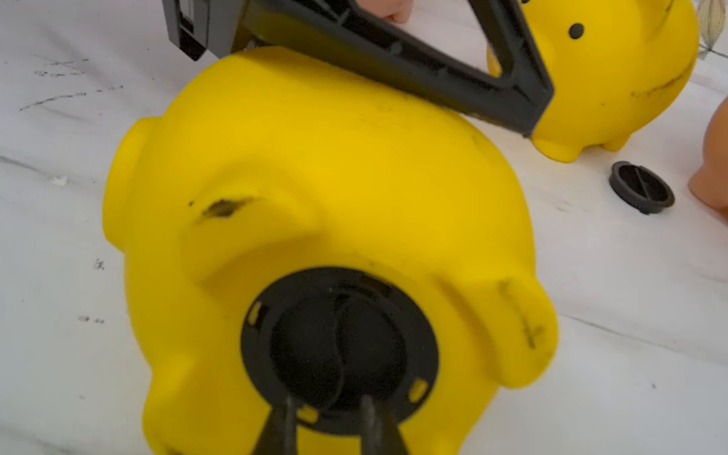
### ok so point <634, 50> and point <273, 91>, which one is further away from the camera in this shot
Point <634, 50>, it's more distant.

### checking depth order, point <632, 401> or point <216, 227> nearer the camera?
Should be point <216, 227>.

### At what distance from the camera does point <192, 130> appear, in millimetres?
Estimated at 107 mm.

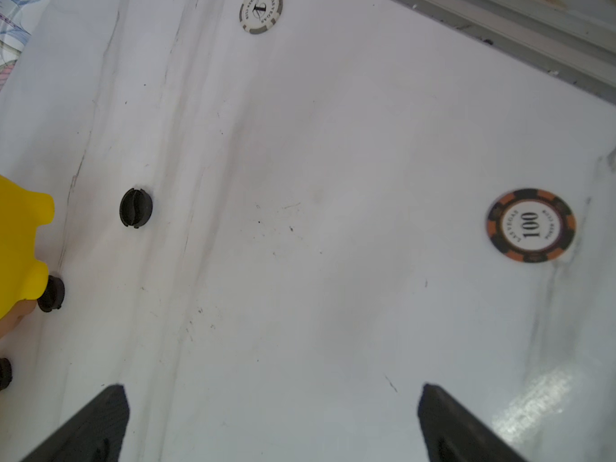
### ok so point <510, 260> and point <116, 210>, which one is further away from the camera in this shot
Point <116, 210>, it's more distant.

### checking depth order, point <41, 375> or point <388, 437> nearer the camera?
Should be point <388, 437>.

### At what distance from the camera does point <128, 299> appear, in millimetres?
Estimated at 264 mm.

